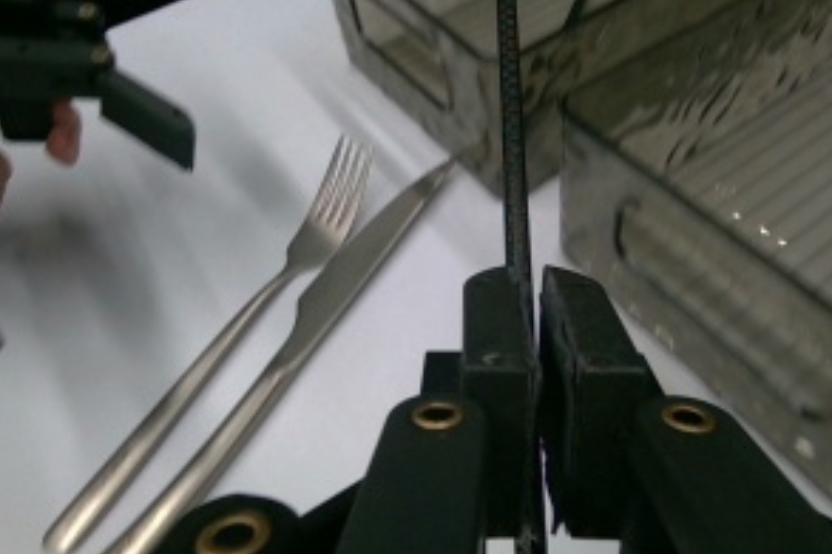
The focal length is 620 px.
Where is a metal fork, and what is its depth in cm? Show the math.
Position in the image: (325, 228)
Opposite edges: (70, 553), (371, 150)
Span in the image = sqrt((371 - 70)^2 + (553 - 150)^2) = 503 px
True span ≈ 20.4 cm
Depth = focal length * true span / span in the image = 620 * 20.4 / 503 = 25.1 cm
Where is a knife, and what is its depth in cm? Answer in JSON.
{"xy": [211, 464], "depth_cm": 21.8}
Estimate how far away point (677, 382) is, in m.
0.218
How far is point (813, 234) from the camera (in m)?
0.249
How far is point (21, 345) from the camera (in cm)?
26.2
